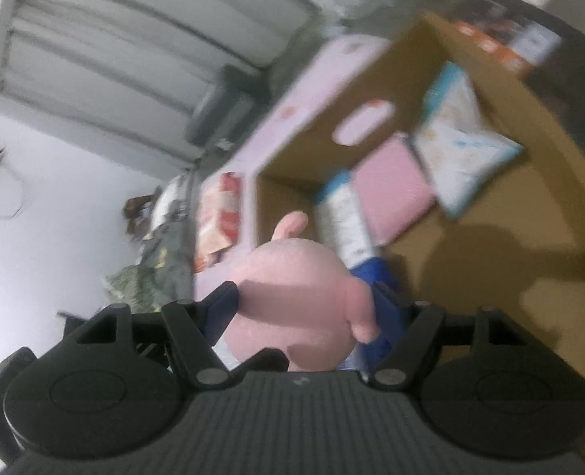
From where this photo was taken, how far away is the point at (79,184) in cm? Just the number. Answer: 255.6
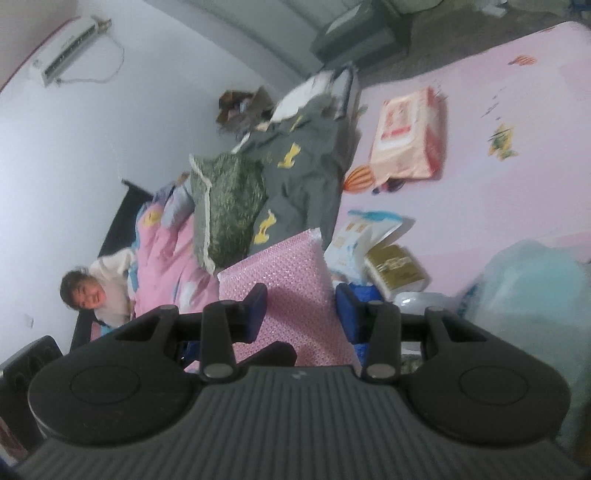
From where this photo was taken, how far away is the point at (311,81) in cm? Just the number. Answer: 73.0
